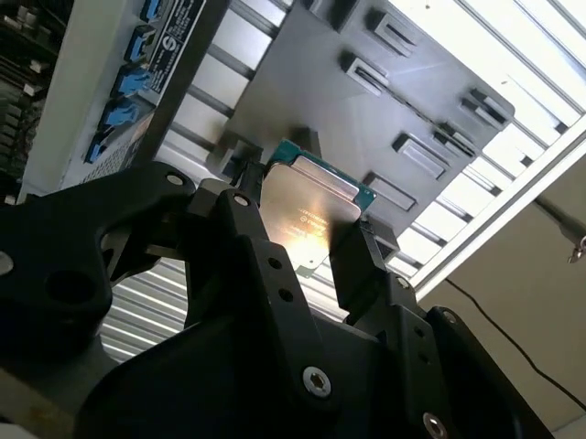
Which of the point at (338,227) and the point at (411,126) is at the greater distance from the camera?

the point at (411,126)

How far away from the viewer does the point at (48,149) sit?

16.8 cm

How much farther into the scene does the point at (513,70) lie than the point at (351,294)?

19.1 cm

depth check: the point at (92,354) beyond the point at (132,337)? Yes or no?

no

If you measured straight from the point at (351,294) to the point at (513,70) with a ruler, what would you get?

30.4 cm

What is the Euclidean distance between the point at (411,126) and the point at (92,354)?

32.8 cm

